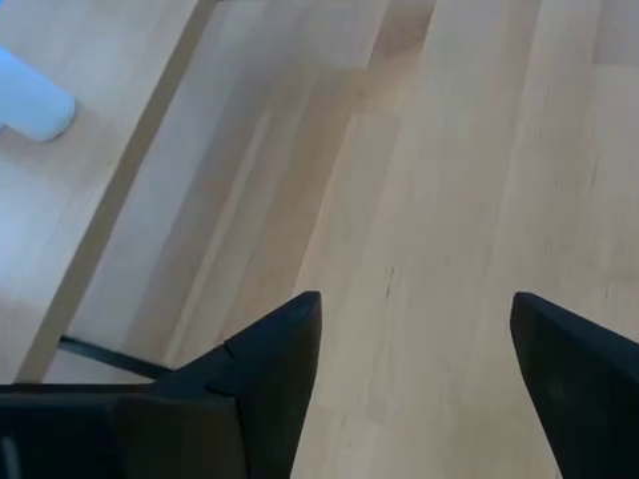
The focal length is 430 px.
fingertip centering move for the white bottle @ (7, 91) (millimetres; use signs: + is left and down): [200, -54]
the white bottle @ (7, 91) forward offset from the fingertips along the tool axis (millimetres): 135
